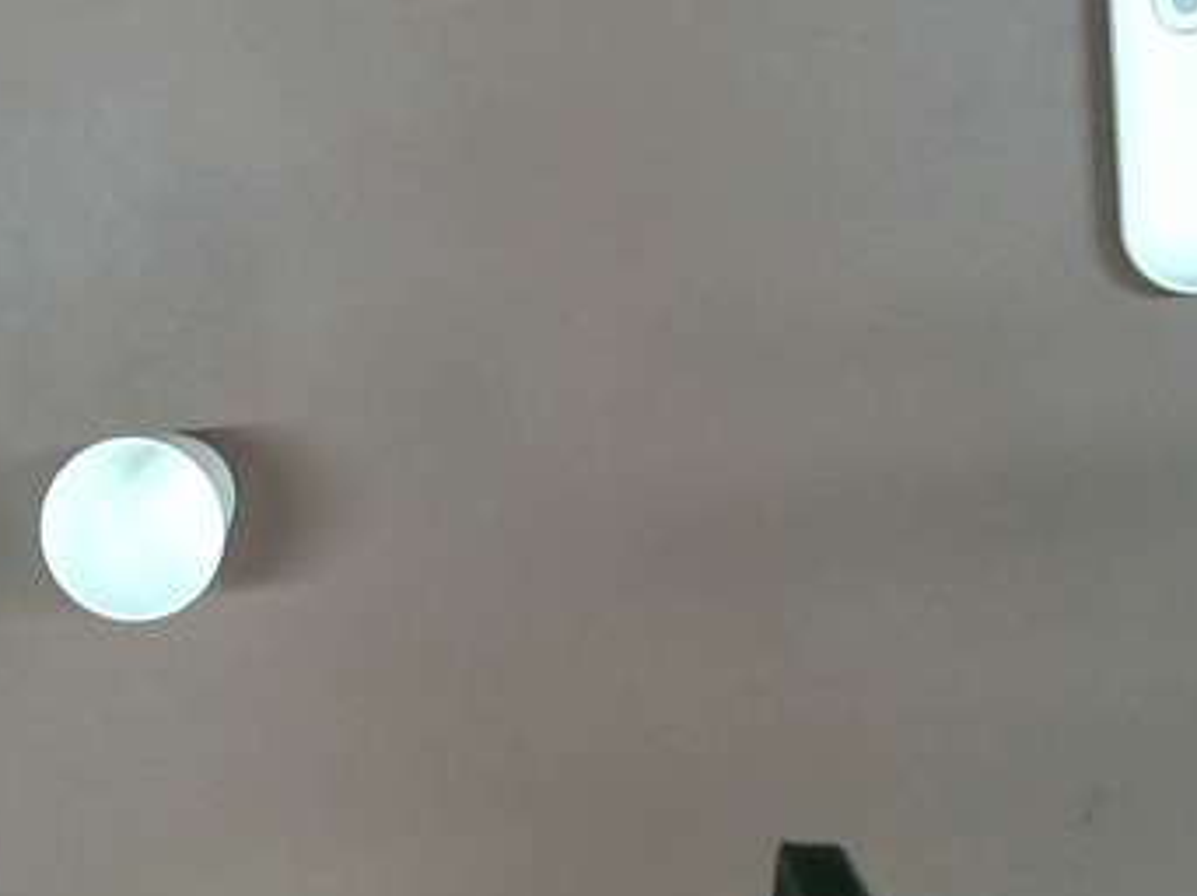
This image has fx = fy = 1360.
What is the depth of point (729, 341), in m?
0.628
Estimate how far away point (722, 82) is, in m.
0.615
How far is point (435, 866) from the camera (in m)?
0.660
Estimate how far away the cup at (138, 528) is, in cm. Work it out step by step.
Actual span ≈ 7.6 cm
Edge pixels: (40, 528), (225, 528)
Apparent span = 225 - 40 = 185 px
Distance = focal length × actual span / apparent span = 1360 × 7.6 / 185 = 55.9 cm
